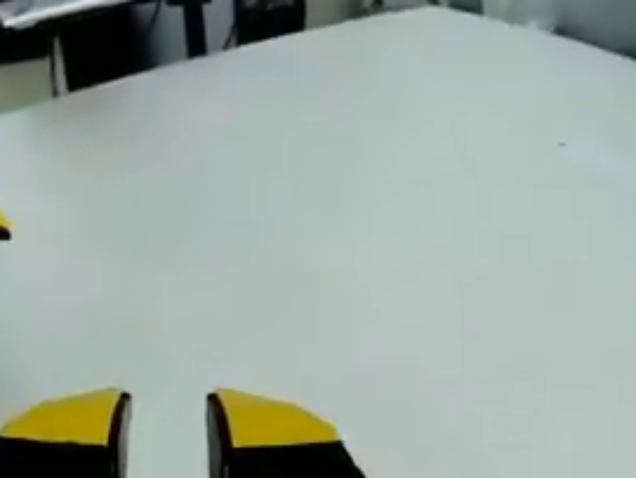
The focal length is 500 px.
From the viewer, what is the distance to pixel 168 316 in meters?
0.266

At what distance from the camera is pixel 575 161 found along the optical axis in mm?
455

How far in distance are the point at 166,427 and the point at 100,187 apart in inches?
9.04

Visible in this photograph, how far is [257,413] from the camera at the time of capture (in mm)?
102

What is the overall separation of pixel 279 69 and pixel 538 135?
0.344m

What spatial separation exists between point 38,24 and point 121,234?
1.210ft

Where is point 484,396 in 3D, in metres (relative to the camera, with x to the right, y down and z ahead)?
(0.089, 0.081, 0.239)

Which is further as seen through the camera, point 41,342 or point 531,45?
point 531,45

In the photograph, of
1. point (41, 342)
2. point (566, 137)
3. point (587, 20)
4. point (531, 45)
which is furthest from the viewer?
point (587, 20)

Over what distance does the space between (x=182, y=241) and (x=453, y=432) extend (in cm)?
20.8

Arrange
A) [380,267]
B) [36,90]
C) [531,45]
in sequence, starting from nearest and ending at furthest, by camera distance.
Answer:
[380,267], [531,45], [36,90]

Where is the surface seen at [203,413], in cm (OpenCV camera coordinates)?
(-4.8, 8.3, 22.0)

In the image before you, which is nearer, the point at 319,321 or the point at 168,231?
the point at 319,321

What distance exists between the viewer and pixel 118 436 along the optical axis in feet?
0.273

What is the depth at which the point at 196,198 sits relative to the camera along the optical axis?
36.4 centimetres

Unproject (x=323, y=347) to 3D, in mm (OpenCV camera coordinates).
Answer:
(5, 57, 260)

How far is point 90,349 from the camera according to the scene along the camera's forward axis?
23.8 centimetres

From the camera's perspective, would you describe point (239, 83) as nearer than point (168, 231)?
No

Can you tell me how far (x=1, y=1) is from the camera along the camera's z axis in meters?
0.628

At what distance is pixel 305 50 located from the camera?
2.319ft

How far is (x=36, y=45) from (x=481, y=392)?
370.7cm

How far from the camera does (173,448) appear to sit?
20.2 centimetres

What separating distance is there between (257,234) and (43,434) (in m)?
0.262
